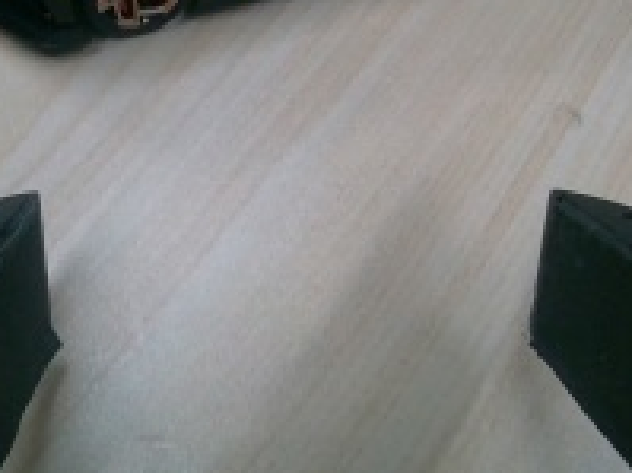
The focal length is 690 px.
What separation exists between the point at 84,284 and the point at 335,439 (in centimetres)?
4.7

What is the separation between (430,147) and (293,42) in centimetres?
3.5

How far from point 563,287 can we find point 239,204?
0.05 meters

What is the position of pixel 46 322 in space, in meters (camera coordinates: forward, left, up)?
(0.103, 0.042, -0.013)

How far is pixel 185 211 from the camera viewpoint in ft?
0.39

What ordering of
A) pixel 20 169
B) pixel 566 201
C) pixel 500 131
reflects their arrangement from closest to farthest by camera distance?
pixel 566 201 → pixel 20 169 → pixel 500 131

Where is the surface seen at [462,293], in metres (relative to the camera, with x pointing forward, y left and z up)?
(0.124, -0.025, -0.010)

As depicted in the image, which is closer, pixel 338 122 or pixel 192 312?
pixel 192 312

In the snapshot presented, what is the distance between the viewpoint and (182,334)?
0.361 feet

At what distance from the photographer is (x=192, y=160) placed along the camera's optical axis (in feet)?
0.40

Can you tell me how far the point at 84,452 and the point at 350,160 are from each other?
0.07 metres

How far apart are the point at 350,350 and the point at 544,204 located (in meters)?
0.05

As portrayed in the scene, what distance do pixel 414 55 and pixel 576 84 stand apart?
34 millimetres

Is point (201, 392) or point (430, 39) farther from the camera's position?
point (430, 39)

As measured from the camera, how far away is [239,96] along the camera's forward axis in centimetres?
13.1

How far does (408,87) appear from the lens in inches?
5.51

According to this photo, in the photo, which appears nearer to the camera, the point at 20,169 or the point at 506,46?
the point at 20,169

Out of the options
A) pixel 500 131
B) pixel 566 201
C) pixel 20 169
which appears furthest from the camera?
pixel 500 131

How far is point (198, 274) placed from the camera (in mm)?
115

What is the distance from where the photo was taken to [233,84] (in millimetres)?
132

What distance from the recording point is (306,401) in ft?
0.36

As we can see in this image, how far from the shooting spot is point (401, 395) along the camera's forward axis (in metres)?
0.11

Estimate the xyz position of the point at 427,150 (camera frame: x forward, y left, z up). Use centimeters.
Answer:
(13.5, -2.1, 1.7)
